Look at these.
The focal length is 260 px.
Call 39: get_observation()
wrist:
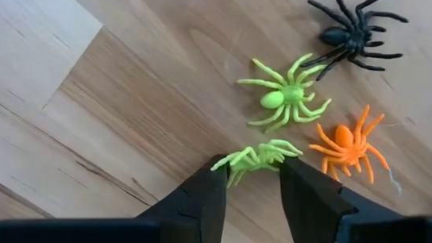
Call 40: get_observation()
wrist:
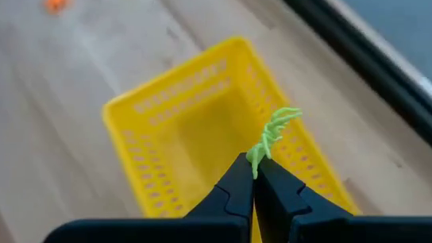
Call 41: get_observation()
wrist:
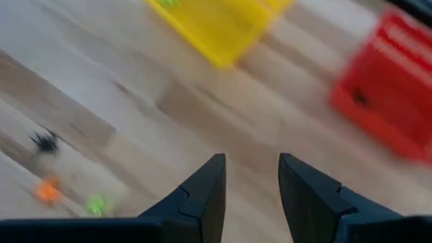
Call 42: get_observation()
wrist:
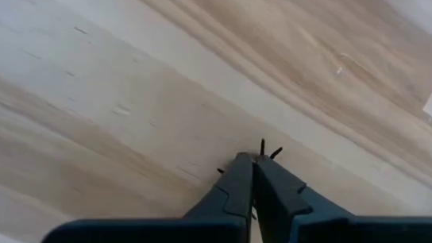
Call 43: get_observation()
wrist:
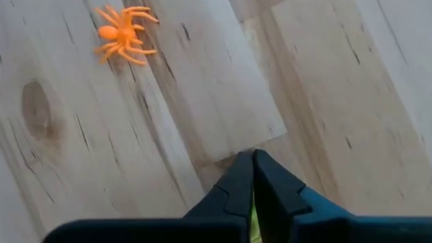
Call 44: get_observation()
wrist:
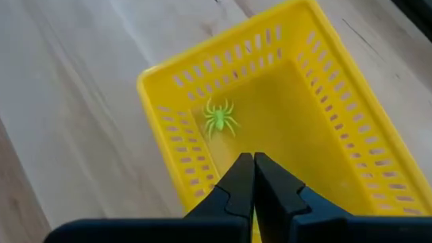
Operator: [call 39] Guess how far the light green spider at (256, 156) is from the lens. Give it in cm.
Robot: 9.8
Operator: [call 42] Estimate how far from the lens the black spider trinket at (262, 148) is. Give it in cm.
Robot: 11.1
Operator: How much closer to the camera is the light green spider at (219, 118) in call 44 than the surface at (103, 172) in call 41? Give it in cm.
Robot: 9.6
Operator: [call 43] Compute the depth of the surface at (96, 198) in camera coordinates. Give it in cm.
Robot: 10.6
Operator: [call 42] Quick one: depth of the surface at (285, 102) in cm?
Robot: 11.1
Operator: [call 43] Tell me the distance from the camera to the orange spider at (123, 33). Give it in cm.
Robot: 9.4
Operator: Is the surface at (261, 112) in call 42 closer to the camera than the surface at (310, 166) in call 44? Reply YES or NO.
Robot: YES
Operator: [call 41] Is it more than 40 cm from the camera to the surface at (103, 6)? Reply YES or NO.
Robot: NO
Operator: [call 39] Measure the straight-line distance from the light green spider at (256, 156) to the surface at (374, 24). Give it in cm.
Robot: 6.0
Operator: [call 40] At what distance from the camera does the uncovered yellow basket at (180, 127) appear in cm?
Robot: 22.2
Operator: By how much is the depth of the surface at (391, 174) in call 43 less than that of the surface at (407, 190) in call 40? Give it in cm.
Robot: 11.3
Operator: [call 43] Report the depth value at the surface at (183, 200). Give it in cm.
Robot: 9.8
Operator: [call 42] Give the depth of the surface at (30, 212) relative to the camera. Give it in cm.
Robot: 10.3
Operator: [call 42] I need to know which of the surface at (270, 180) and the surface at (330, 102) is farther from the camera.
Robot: surface at (330, 102)
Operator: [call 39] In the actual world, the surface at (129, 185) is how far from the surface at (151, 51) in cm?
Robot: 5.6
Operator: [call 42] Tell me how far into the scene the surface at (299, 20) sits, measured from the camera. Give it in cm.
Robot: 10.8
